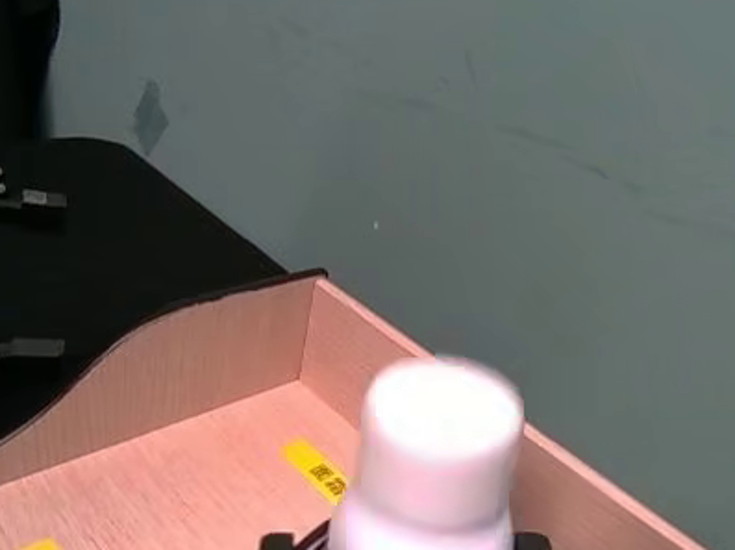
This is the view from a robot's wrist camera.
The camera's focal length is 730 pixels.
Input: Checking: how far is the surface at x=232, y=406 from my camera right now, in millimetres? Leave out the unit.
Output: 310
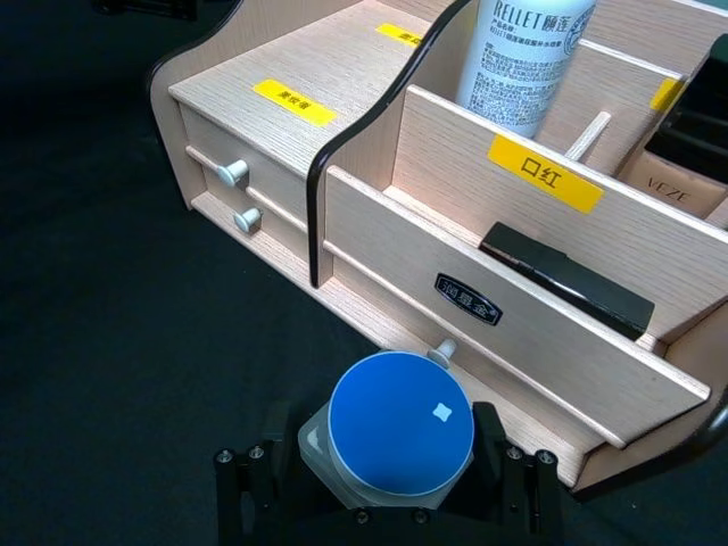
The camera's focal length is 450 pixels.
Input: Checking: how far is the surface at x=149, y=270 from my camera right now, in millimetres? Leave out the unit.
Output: 262
